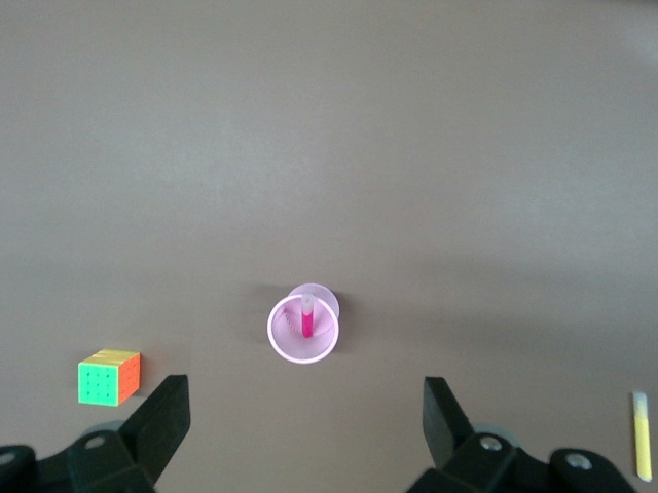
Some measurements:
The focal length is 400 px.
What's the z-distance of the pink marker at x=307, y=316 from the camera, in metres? 0.535m
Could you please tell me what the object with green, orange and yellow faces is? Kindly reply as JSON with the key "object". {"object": "puzzle cube"}
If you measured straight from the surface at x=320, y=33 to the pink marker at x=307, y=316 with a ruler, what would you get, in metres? 0.397m
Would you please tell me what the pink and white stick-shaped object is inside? Inside the pale pink cup.
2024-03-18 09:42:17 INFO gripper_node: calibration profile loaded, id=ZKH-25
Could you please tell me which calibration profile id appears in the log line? The calibration profile id is ZKH-25.
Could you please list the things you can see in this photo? I can see a puzzle cube, a cup with a marker in it, another marker and two black gripper fingers on a plain grey-beige surface.
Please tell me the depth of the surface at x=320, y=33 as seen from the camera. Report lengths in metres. 0.559m
